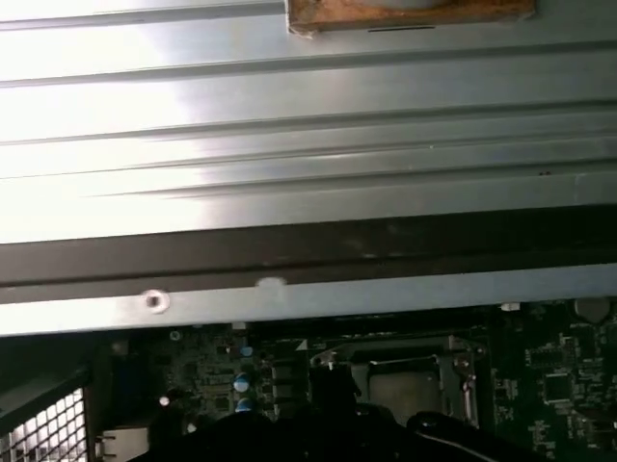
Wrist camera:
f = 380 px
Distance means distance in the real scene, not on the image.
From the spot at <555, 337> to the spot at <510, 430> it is 0.061 metres.
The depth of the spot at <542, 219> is 0.074 metres.
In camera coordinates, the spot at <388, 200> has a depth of 0.252 metres.
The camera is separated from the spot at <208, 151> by 0.250 metres.
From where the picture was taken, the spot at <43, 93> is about 0.247 metres away.
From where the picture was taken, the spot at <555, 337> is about 0.224 metres away.
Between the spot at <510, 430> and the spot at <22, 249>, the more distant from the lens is the spot at <510, 430>.
